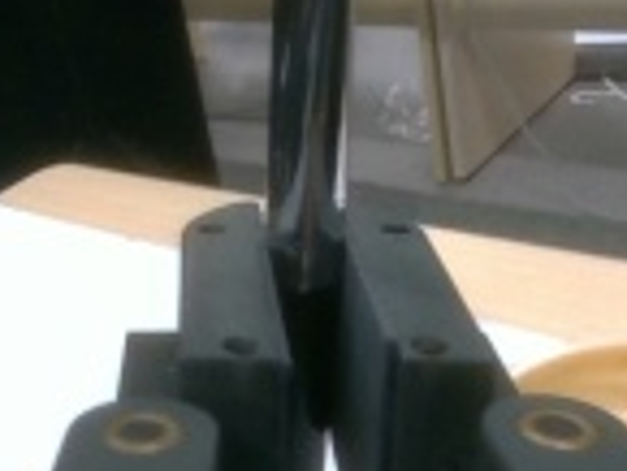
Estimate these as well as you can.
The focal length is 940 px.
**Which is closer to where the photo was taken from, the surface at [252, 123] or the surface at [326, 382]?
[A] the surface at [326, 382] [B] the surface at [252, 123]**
A

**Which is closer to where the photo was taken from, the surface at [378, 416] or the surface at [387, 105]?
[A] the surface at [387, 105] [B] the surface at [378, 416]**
B

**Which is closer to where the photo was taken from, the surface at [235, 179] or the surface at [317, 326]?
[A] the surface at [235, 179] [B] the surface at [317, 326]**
B

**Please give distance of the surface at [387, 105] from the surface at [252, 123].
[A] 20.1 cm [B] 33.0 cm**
B

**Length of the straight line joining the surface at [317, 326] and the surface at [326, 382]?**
0.6 cm

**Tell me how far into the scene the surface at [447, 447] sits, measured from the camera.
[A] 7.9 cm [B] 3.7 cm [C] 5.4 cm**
A

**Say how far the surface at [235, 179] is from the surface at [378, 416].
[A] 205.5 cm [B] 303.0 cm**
A

